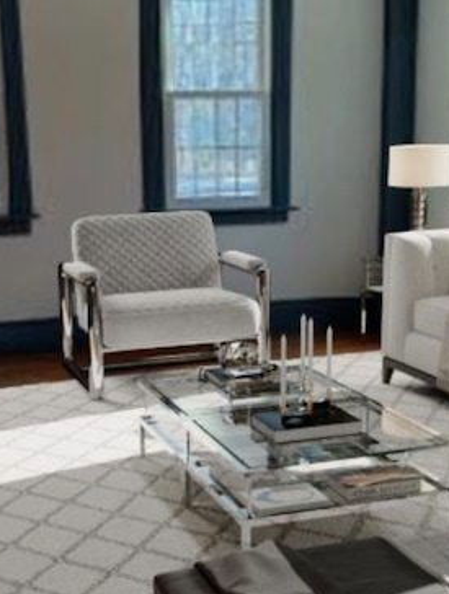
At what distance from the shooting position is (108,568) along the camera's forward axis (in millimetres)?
3023

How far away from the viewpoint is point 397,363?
5.02 m

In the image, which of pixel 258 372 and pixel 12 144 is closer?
pixel 258 372

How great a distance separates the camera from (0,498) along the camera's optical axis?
11.9 feet

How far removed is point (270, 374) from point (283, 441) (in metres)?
0.79

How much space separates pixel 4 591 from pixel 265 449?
0.92 m

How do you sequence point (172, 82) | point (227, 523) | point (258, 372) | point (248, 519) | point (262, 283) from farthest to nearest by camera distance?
point (172, 82)
point (262, 283)
point (258, 372)
point (227, 523)
point (248, 519)

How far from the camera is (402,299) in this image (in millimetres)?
4966

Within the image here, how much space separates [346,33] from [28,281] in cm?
264

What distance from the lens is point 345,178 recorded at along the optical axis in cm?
672

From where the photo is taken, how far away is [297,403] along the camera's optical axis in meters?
3.45

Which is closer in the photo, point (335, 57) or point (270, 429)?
point (270, 429)

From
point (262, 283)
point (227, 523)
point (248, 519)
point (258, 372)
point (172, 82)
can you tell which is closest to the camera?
point (248, 519)

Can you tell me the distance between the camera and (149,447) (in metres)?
4.17

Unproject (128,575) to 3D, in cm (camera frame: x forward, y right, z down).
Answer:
(298, -29, 85)

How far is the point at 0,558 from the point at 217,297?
235 centimetres

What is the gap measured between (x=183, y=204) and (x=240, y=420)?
10.4ft

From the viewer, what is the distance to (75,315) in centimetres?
528

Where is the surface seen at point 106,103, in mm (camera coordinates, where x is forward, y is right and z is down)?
(6161, -732, -1201)

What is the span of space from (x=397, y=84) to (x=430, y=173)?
4.14 feet

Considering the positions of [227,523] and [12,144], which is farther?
[12,144]

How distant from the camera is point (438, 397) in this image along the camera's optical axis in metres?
4.91

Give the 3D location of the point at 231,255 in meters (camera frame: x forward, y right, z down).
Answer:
(5.57, 0.04, -0.23)
